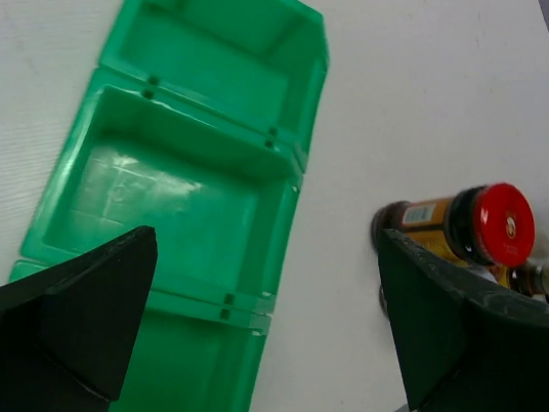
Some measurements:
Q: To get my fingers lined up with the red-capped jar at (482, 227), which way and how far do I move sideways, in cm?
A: 15.7 cm to the right
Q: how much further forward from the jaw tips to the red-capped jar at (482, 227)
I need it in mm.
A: 88 mm
